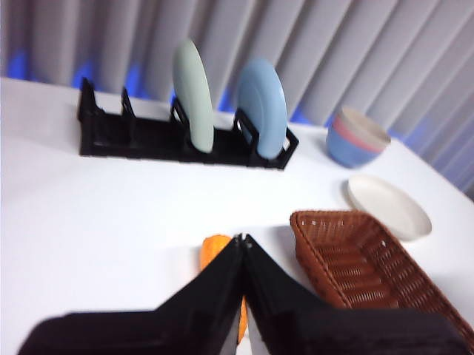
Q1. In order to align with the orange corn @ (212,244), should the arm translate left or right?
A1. left

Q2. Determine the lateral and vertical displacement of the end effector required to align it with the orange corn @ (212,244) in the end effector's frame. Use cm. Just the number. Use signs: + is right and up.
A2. [-4, -15]

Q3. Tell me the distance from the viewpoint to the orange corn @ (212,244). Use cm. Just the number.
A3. 42

